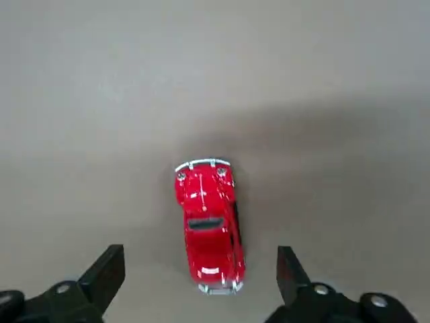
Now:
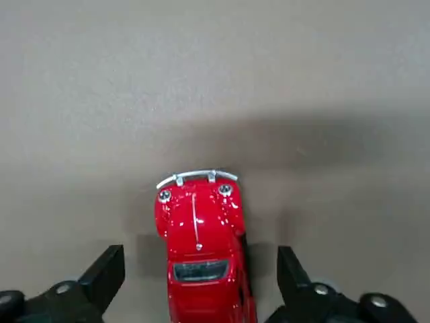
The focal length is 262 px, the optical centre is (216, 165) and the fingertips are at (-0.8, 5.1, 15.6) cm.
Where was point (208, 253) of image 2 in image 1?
[210, 214]
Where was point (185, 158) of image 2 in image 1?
[196, 143]
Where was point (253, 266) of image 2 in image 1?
[244, 221]
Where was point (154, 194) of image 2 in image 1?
[173, 174]
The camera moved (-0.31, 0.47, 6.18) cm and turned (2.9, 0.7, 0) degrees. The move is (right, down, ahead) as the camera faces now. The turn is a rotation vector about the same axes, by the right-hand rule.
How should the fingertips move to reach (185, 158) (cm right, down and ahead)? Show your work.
Match in image 1: (196, 143)
Lens distortion: small
Without the rotation = (196, 143) rotated by (-2.9, -0.7, 0) degrees = (193, 156)
Disparity in x = 193 - 185 = 8 px, too small to triangulate
Estimated depth ≈ 14.6 cm
Right of the camera = (x - centre x) · depth / focal length = (185 - 216) · 14.6 / 262 = -1.7 cm
Down from the camera = (y - centre y) · depth / focal length = (158 - 165) · 14.6 / 262 = -0.4 cm
From the fingertips = (right, down, depth) - fingertips = (-1.7, -0.4, 14.6) - (-0.8, 5.1, 15.6) = (-0.9, -5.5, -1.0) cm
Between the fingers? no
